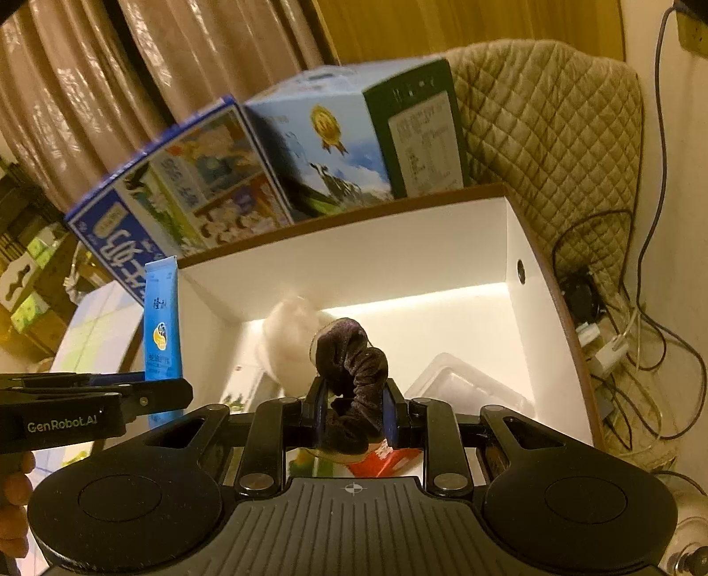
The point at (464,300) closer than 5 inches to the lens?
no

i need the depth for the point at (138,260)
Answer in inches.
Close to 15.5 inches.

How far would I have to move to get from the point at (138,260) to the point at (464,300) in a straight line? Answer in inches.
I'd say 16.7 inches.

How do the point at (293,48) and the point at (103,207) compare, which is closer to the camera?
The point at (103,207).

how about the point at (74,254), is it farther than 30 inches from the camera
yes

